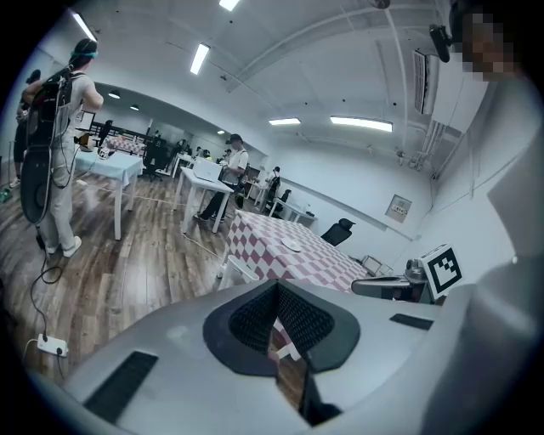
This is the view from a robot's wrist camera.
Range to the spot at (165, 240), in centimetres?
122.6 centimetres

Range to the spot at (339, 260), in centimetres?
103.1 centimetres

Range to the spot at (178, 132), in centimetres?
329.4 centimetres

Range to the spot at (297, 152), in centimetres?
422.5 centimetres

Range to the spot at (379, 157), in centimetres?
255.6 centimetres

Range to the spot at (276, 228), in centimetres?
107.9 centimetres

